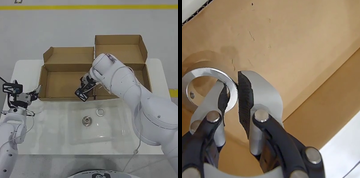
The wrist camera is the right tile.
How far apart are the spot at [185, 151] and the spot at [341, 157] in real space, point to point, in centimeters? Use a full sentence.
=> The actual distance between the spot at [185, 151] and the spot at [341, 157] is close to 301.3 centimeters.
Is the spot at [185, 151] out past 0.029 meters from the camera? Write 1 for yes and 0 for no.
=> 1
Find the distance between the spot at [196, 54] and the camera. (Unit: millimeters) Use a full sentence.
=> The range from the camera to the spot at [196, 54] is 126 millimeters.
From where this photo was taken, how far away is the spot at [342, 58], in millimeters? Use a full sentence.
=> Relative to the camera, the spot at [342, 58] sits at a depth of 255 millimeters.
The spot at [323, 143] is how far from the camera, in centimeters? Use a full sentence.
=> In this image, the depth of the spot at [323, 143] is roughly 21.9 centimeters.
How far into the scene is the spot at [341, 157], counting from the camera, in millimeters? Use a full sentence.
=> The z-distance from the camera to the spot at [341, 157] is 2598 millimeters.
